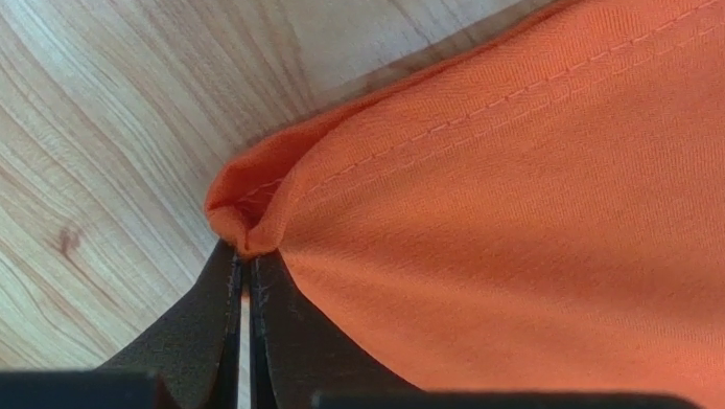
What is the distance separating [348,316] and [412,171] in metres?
0.04

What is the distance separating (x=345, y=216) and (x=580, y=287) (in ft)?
0.20

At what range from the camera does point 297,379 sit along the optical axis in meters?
0.08

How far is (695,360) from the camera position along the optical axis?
0.626 feet

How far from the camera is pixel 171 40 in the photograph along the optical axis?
12.4cm

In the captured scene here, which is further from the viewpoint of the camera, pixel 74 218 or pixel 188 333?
pixel 74 218

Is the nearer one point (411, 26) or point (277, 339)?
point (277, 339)

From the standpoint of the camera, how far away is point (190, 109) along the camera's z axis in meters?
0.13

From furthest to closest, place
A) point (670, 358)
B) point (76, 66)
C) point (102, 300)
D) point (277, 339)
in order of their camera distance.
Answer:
point (670, 358), point (102, 300), point (76, 66), point (277, 339)

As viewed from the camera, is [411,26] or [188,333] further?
[411,26]

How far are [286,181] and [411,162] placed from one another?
0.03 m

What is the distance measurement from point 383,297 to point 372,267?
0.01 meters

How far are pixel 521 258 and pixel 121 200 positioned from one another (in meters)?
0.09

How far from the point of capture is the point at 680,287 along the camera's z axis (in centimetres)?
17.4

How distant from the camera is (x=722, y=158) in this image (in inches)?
6.02

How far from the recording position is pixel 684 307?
179mm

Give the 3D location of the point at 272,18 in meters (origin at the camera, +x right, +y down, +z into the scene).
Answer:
(-0.017, -0.035, 0.124)

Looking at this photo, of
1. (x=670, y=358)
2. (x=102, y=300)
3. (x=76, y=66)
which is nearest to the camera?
(x=76, y=66)

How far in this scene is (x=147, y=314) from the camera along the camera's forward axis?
6.38 inches

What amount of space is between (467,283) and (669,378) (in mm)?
69

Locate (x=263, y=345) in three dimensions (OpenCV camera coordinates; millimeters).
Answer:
(-13, 18, 87)

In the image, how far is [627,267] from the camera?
0.17m

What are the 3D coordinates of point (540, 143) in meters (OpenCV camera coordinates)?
(0.035, -0.012, 0.144)
